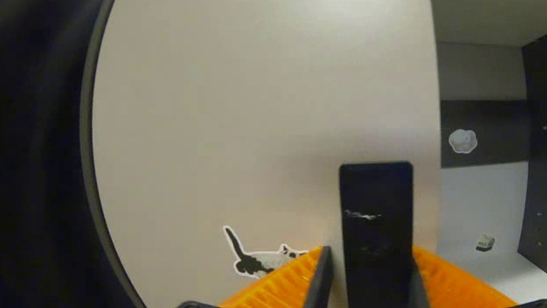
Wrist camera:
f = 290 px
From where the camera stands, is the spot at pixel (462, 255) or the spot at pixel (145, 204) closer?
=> The spot at pixel (145, 204)
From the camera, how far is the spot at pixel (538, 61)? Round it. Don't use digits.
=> Twenty-four centimetres
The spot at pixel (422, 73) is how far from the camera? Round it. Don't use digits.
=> Twelve centimetres
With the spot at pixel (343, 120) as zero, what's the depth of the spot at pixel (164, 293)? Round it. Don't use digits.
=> Seven centimetres
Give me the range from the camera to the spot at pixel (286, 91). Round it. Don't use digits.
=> Fourteen centimetres
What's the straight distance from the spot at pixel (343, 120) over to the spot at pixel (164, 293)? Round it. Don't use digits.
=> Twenty-one centimetres
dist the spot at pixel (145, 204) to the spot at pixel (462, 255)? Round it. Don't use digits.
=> Forty-eight centimetres
